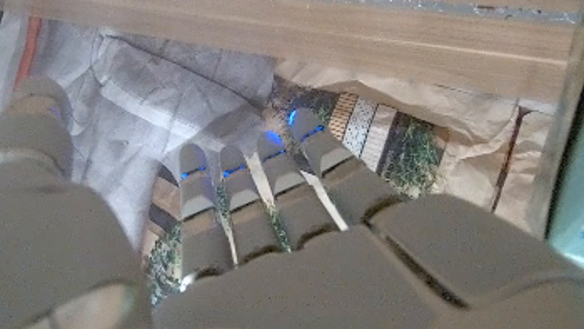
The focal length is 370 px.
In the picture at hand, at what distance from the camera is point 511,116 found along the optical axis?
529 mm

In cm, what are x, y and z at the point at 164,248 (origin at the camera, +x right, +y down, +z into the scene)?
(-23.7, 14.1, 66.5)

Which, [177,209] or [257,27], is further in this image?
[177,209]

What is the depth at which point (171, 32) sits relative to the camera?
0.628 metres

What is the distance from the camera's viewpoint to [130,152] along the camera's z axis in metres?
0.716

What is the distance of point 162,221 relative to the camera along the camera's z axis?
0.685 meters

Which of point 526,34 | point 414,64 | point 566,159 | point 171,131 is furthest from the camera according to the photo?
point 171,131

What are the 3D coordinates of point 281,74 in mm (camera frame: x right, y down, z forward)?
(-21, -137, 619)

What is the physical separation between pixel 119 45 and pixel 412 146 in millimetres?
589

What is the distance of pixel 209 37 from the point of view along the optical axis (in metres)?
0.598

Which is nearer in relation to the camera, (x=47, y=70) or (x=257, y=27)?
(x=257, y=27)

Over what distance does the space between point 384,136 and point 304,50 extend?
0.161 m

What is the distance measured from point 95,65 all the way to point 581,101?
2.686 ft

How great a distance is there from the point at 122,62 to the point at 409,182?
0.578m

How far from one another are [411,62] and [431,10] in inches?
6.34

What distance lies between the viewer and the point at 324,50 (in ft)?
1.657

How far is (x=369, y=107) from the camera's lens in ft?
1.872

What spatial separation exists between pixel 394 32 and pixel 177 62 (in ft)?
1.462

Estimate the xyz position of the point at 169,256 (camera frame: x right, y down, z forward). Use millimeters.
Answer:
(-223, 152, 653)

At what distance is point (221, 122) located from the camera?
66.5cm

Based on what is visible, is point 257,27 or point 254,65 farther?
point 254,65

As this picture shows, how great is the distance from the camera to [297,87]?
0.607 meters

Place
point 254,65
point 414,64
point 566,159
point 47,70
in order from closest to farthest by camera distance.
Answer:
point 566,159 → point 414,64 → point 254,65 → point 47,70
